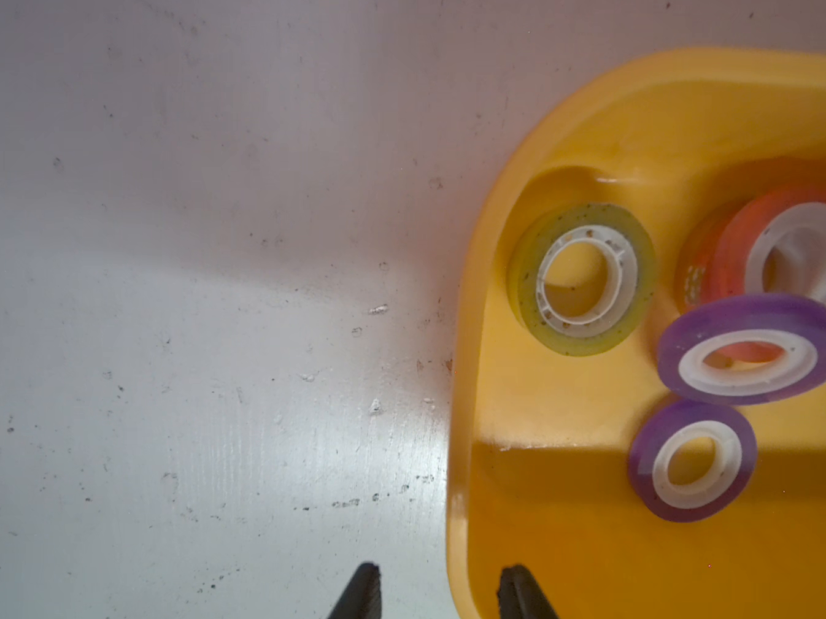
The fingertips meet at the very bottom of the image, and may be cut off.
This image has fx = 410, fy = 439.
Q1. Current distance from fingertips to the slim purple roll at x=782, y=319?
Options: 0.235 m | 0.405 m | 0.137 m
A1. 0.137 m

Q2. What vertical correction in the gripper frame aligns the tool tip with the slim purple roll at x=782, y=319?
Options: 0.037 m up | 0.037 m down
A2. 0.037 m up

